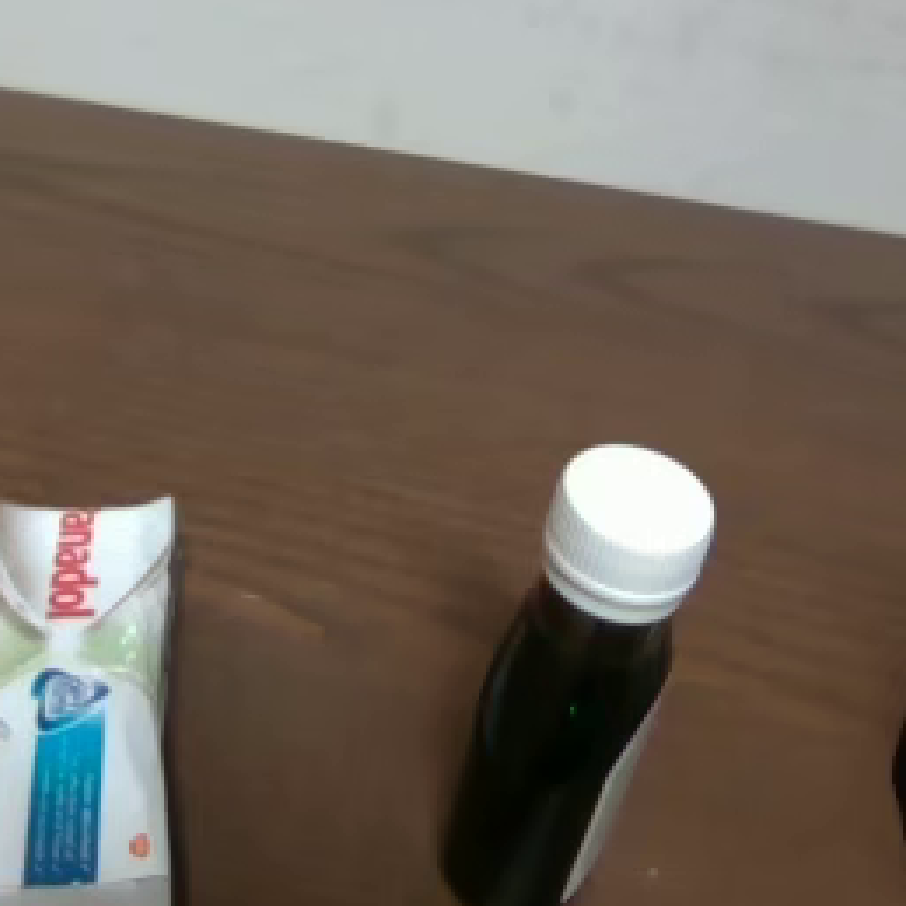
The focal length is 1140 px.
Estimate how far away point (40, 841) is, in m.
0.231
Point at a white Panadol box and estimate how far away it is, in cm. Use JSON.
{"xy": [50, 827], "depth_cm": 23.3}
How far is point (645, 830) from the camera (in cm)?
28.4
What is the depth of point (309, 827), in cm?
27.6
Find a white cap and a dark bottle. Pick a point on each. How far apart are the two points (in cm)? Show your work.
White cap: at (631, 508), depth ≈ 21.3 cm
Dark bottle: at (578, 673), depth ≈ 22.0 cm
Difference across the image ≈ 3.4 cm
Depth difference = 22.0 - 21.3 = 0.7 cm
Total distance = √(difference across the image² + depth difference²) = √(3.4² + 0.7²) = 3.5 cm
